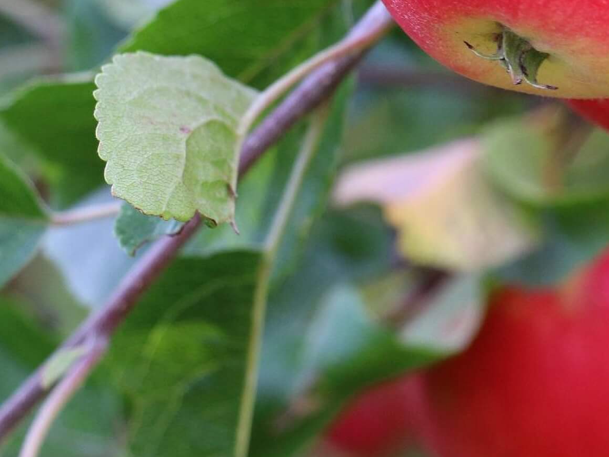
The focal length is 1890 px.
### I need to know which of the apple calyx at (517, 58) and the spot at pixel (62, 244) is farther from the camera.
spot at pixel (62, 244)

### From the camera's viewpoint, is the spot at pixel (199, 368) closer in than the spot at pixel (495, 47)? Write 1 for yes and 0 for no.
0

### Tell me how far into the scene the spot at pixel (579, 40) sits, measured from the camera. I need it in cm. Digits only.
27.7

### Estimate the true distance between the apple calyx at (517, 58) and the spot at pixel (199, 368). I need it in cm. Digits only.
11.8

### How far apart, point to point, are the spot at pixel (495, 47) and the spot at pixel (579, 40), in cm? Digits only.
1.6

